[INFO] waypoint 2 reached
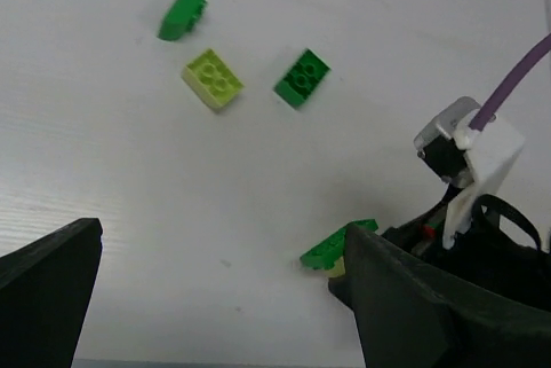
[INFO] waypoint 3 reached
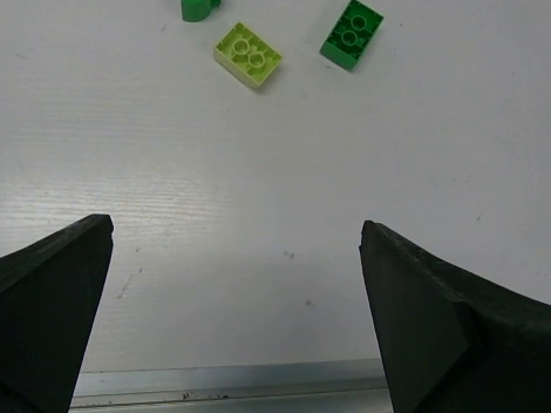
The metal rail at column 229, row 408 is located 25.7 centimetres from the end effector's fingertips.
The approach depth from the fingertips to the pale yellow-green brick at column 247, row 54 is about 22.4 centimetres.
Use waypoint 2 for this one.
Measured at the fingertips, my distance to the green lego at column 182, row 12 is 29.0 centimetres.
